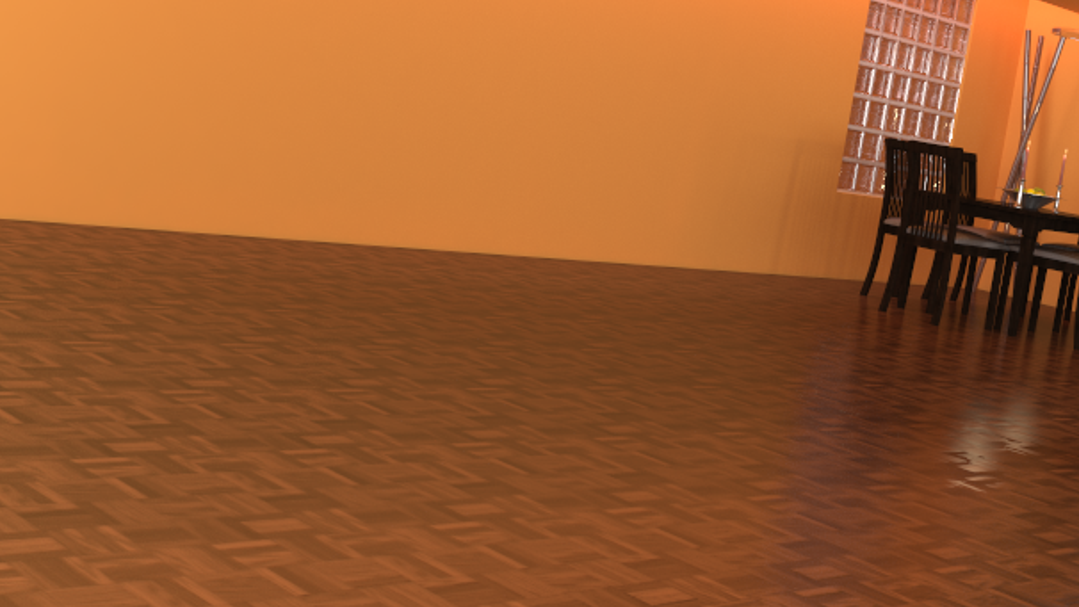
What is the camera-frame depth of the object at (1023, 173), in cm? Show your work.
Edge pixels: (1029, 141), (1018, 204)
Physical span parallel to the image plane ≈ 30.4 cm
Span in pixels = sqrt((1029 - 1018)^2 + (204 - 141)^2) = 64 px
Focal length ≈ 1580 px
Distance = focal length * physical span / span in pixels = 1580 * 30.4 / 64 = 750.5 cm
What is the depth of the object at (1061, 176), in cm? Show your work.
Edge pixels: (1066, 149), (1055, 209)
Physical span parallel to the image plane ≈ 30.6 cm
Span in pixels = sqrt((1066 - 1055)^2 + (209 - 149)^2) = 61 px
Distance = focal length * physical span / span in pixels = 1580 * 30.6 / 61 = 792.6 cm
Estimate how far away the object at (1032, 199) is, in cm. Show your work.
Edge pixels: (1000, 200), (1056, 200)
Physical span parallel to the image plane ≈ 27.5 cm
Span in pixels = 1056 - 1000 = 56 px
Distance = focal length * physical span / span in pixels = 1580 * 27.5 / 56 = 775.9 cm
